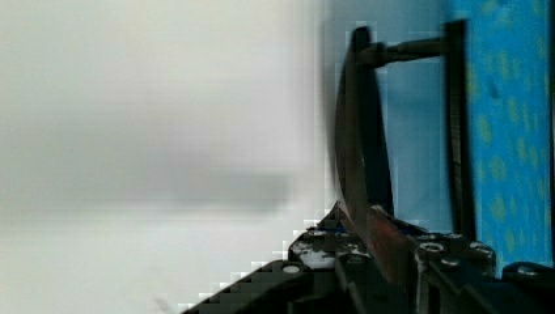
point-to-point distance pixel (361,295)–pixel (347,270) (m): 0.020
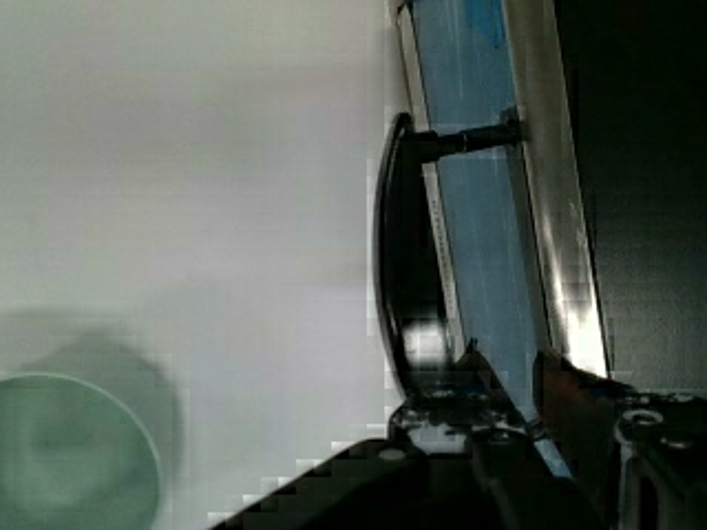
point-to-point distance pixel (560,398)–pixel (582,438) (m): 0.015
